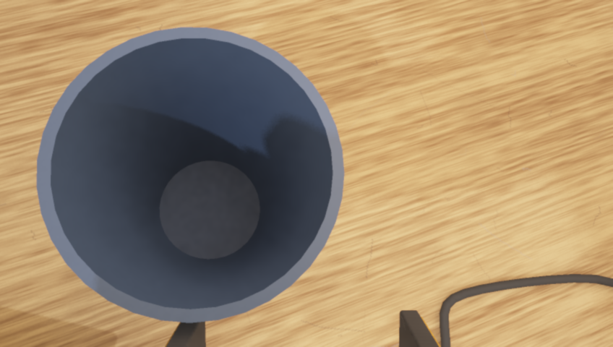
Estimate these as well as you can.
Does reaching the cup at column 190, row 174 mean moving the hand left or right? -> left
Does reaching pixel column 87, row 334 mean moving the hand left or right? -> left
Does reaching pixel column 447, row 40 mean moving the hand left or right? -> right
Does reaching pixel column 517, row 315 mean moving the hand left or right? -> right
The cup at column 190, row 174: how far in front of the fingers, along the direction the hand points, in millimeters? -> 92 mm
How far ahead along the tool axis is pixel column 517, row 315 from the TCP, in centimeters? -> 10.2 cm
